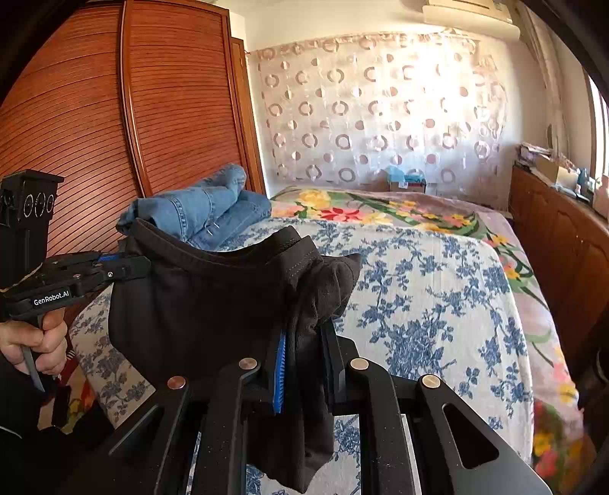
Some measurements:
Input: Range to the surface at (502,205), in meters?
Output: It's roughly 1.439 meters from the lens.
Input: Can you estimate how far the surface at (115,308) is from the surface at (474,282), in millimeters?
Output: The distance is about 431 millimeters.
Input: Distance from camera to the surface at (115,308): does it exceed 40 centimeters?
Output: Nope
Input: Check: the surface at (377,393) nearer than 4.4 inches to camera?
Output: Yep
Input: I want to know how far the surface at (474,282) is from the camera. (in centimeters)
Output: Maybe 26.7 centimeters.
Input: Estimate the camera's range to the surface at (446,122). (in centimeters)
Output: The camera is 136.7 centimeters from the surface at (446,122).
